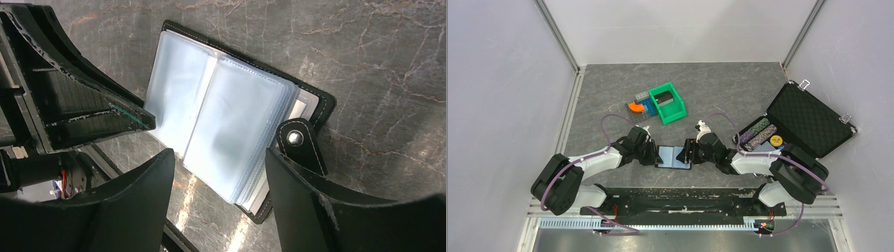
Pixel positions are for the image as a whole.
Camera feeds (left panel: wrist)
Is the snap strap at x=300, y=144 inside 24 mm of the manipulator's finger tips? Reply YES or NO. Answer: NO
